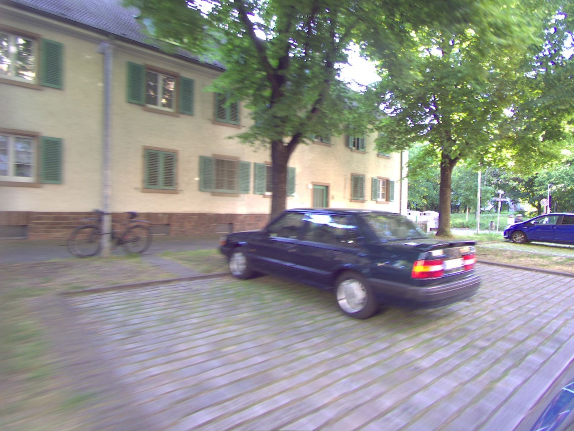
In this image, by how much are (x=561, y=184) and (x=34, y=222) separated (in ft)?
168

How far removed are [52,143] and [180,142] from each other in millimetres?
4147

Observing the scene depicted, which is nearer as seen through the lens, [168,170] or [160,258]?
[160,258]

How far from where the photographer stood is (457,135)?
14.1 metres

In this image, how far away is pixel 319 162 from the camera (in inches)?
722

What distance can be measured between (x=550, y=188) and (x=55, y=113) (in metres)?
50.0

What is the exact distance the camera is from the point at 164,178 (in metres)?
13.1

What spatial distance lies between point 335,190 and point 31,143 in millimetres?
13391

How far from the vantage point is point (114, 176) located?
39.1 ft

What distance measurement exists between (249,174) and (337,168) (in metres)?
5.86

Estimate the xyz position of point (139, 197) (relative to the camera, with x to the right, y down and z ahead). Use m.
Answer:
(-5.17, -0.63, 12.52)

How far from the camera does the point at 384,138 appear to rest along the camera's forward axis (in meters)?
16.1

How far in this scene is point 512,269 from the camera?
8918mm

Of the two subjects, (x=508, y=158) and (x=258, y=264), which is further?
(x=508, y=158)

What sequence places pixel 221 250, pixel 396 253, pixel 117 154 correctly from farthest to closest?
pixel 117 154 → pixel 221 250 → pixel 396 253

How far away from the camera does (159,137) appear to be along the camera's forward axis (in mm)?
12920

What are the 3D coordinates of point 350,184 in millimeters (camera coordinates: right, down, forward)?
(3553, -1673, 19975)

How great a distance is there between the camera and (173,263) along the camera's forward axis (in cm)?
760

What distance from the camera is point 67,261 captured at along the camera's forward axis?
7098 millimetres

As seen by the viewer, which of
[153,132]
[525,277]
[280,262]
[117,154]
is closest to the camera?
[280,262]

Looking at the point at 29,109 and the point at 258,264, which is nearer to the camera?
the point at 258,264

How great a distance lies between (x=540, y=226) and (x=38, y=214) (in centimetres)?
1966

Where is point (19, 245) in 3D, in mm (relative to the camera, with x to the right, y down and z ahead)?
(-6911, 752, 9213)
